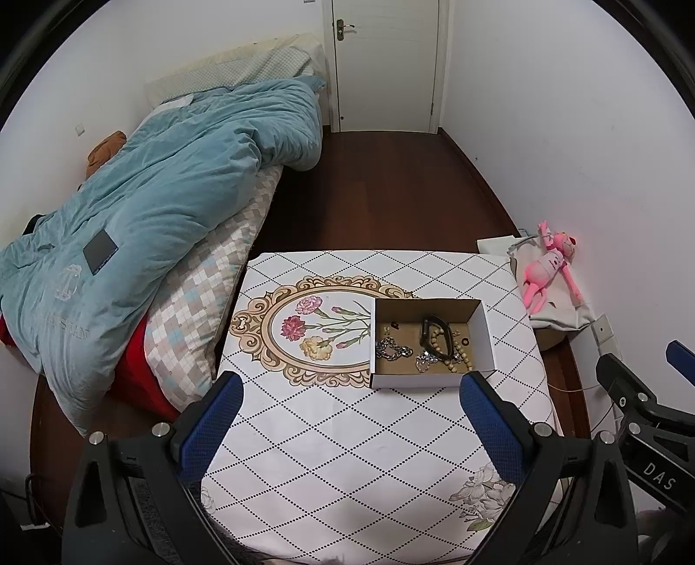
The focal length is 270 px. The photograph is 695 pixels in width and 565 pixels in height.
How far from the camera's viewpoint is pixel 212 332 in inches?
17.79

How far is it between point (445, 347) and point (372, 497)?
0.840ft

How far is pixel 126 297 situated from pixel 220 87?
199.1cm

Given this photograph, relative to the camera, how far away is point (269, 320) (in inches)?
17.70

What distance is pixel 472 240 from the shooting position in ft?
3.865

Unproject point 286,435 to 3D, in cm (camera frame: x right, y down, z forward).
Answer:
(-9.2, 20.1, 33.7)

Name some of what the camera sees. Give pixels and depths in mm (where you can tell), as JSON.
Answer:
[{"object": "teal duvet", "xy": [165, 191], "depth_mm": 415}, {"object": "closed door", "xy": [386, 65]}, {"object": "diamond-patterned cloth", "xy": [339, 452], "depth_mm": 324}, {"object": "silver chain", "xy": [392, 349]}, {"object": "beige bead string", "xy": [456, 360]}, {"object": "shallow white cardboard box", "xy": [480, 320], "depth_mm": 378}]

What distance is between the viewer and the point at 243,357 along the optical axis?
0.408 m

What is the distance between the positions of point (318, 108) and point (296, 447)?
1.579 m

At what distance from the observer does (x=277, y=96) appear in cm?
104.5

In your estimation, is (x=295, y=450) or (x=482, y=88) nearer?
(x=295, y=450)

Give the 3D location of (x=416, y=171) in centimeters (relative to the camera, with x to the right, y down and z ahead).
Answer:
(42.1, -78.7, 153.1)

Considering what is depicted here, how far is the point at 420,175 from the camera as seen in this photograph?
1503 mm

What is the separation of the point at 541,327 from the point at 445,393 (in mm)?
509

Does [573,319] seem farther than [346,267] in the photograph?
Yes

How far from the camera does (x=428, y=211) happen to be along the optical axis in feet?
4.256

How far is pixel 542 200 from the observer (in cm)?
85.0

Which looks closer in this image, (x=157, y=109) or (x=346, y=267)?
(x=346, y=267)
